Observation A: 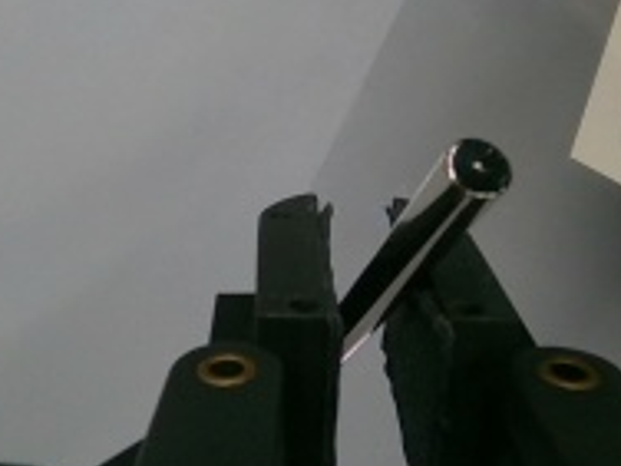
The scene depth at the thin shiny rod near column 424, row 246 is 8.3cm.
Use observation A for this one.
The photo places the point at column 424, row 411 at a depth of 8.4cm.
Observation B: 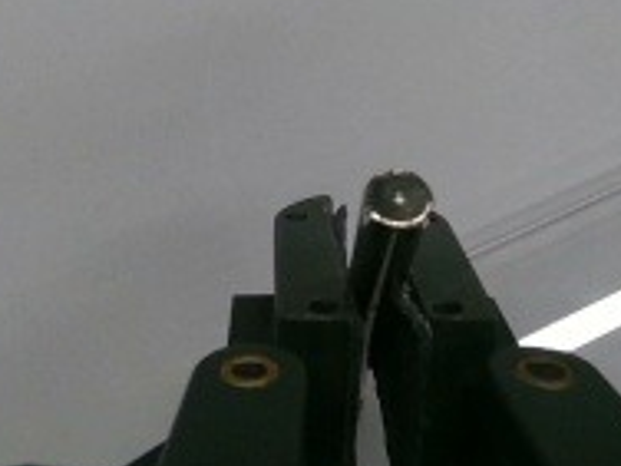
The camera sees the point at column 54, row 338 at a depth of 12.9cm.
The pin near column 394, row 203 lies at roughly 7.9cm from the camera.
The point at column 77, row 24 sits 16.4cm from the camera.
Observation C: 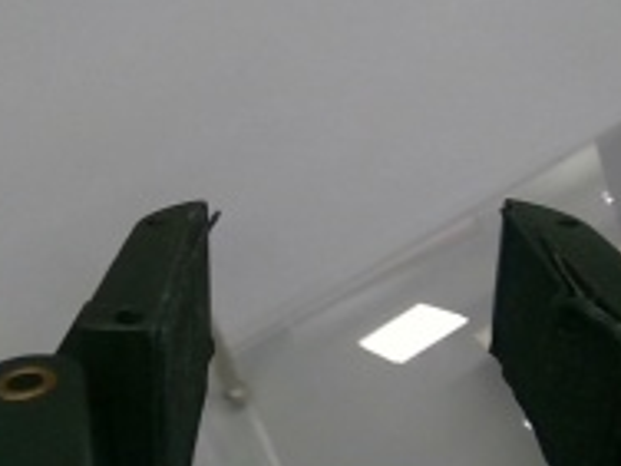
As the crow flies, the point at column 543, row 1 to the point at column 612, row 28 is 3.1cm.
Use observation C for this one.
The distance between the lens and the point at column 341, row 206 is 26.1cm.
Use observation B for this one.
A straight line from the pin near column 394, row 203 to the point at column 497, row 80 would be 9.2cm long.
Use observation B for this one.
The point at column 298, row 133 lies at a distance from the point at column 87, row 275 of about 5.2cm.
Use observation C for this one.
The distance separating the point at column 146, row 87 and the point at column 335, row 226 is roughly 10.0cm.
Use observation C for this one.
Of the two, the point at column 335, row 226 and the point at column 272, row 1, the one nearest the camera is the point at column 335, row 226.
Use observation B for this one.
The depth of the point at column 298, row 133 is 15.2cm.
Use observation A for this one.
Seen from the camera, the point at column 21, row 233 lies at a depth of 23.8cm.
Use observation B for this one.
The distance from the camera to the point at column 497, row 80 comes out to 16.0cm.
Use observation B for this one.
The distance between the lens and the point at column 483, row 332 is 7.9cm.
